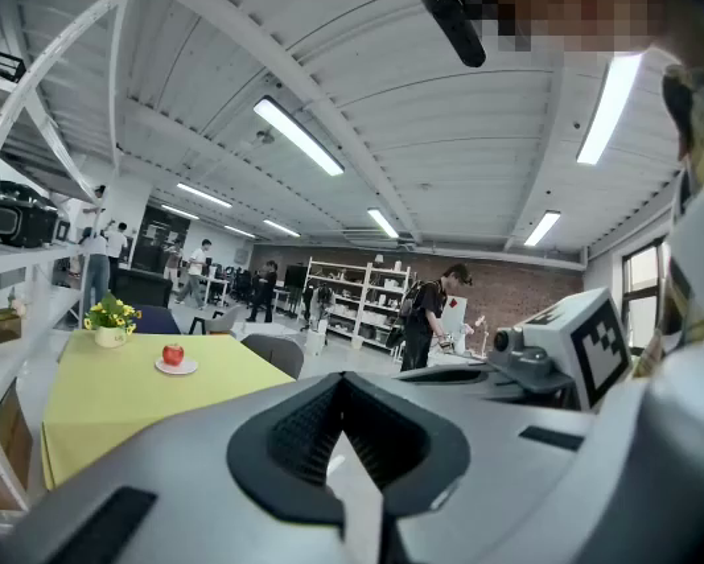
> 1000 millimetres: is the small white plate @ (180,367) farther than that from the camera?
No.
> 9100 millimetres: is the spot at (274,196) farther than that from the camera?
No.
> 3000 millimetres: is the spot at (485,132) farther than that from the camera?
No.
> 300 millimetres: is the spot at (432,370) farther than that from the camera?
No.
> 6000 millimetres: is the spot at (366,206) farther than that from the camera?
No.
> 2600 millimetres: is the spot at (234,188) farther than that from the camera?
Yes.
